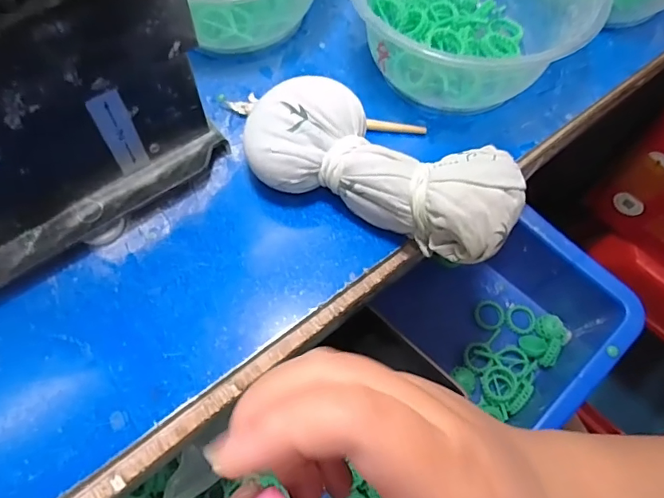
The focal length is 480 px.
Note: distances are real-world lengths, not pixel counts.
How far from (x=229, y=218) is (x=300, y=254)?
0.144 ft

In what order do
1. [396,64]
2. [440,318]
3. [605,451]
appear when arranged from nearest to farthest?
[605,451] → [396,64] → [440,318]

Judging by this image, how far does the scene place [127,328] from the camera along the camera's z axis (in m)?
0.227

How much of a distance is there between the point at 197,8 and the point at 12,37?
14.4 cm

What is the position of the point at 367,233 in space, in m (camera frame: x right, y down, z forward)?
(0.019, -0.008, 0.253)

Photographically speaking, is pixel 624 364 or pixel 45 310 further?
pixel 624 364

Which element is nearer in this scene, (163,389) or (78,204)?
(163,389)

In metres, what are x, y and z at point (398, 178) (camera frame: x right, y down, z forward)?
(0.030, -0.032, 0.222)

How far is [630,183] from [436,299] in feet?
0.956

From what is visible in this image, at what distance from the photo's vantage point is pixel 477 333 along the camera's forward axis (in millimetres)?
378

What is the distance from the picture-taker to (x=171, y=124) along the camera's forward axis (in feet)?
0.791

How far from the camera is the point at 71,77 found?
0.607 feet

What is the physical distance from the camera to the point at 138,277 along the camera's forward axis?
0.786ft

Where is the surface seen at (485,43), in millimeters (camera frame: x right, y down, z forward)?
(87, -118, 278)

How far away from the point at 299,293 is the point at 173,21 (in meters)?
0.131

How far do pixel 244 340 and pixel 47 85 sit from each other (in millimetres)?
132

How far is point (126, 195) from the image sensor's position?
24.4 cm

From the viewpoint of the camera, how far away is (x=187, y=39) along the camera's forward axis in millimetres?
206

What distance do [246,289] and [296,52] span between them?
0.165 meters

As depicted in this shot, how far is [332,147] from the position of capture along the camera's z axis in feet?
0.780

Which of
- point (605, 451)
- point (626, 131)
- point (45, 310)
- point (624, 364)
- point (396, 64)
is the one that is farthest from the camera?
point (624, 364)

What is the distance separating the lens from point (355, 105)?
0.803 feet

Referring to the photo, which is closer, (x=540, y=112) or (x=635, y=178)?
(x=540, y=112)
